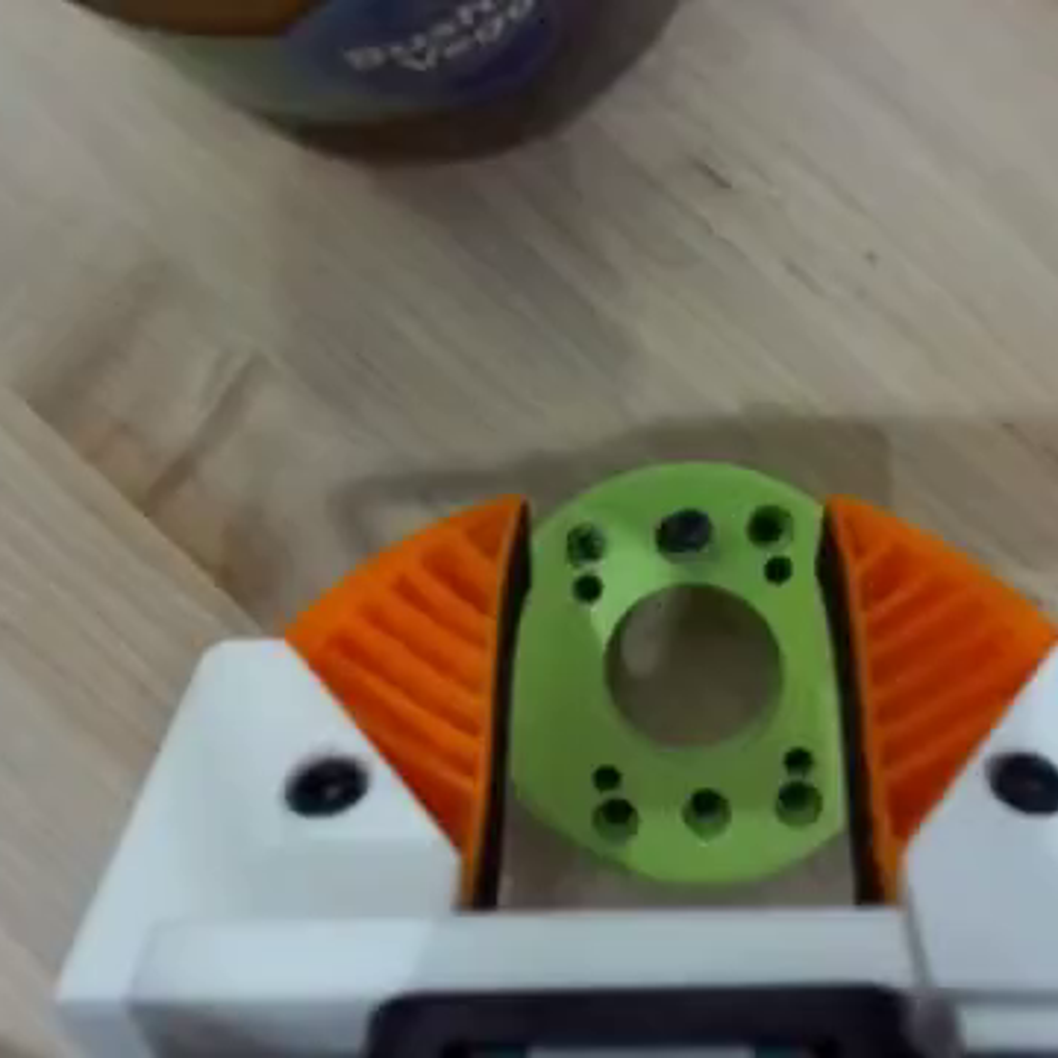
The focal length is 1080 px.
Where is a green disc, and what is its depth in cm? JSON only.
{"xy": [706, 812], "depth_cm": 22.7}
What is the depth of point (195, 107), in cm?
24.9
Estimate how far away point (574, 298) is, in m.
0.244
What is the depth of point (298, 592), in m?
0.246
